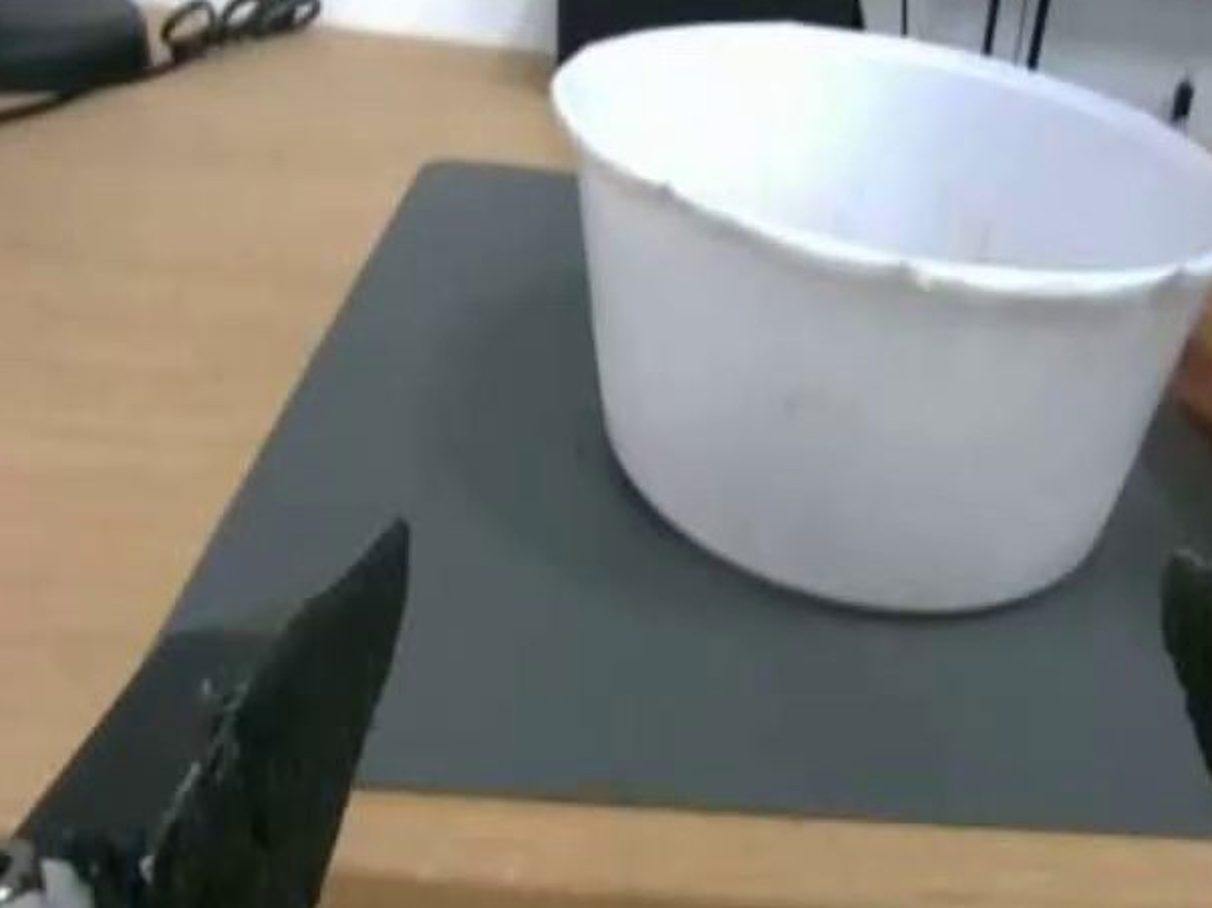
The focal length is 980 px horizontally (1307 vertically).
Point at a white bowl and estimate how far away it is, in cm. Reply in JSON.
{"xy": [904, 272], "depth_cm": 24.0}
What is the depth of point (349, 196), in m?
0.518
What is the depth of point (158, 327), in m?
0.397
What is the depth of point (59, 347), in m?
0.377
